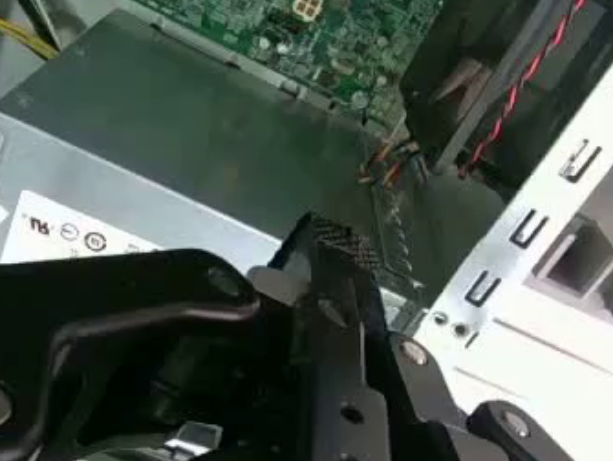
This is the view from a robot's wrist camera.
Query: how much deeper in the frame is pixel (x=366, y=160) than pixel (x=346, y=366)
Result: 20.7 cm
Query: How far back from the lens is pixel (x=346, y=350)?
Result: 11.4 cm
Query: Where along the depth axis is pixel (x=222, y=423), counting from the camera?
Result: 11.2 cm
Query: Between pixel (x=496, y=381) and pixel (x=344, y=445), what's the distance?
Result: 37.3 cm
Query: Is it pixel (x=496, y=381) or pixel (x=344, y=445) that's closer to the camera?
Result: pixel (x=344, y=445)
